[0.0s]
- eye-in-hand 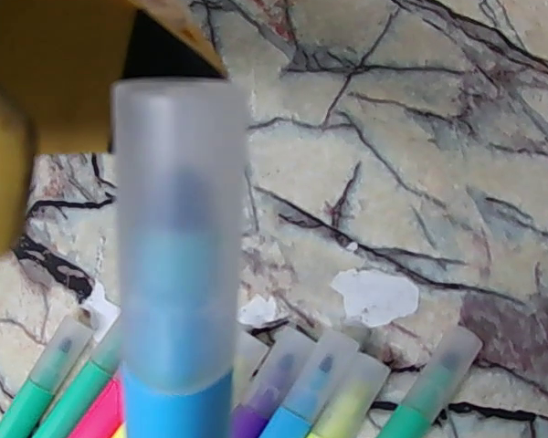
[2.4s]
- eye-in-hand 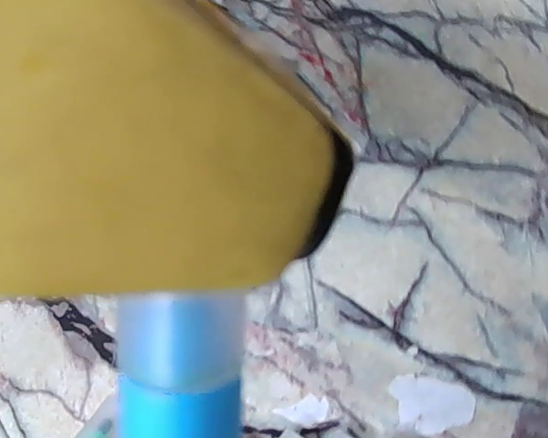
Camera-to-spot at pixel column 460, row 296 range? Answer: The depth is 24.5 centimetres.
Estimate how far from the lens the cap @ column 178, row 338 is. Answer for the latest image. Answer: 6.6 centimetres or so.
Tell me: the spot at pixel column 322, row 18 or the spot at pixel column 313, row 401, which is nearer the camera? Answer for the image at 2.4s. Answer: The nearer one is the spot at pixel column 313, row 401.
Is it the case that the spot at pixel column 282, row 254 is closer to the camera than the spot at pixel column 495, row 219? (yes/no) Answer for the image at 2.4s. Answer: yes
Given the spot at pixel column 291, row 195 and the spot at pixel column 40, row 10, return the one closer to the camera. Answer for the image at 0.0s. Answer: The spot at pixel column 40, row 10 is closer.
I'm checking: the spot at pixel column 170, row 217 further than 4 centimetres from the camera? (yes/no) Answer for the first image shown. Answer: yes
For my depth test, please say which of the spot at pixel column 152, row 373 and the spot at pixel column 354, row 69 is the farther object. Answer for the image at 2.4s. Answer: My answer is the spot at pixel column 354, row 69.
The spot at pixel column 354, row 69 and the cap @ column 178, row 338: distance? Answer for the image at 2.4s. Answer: Close to 27.6 centimetres.
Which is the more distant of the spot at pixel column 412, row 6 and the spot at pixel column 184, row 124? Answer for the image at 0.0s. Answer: The more distant is the spot at pixel column 412, row 6.
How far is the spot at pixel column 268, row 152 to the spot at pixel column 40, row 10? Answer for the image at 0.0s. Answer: About 17.9 centimetres.
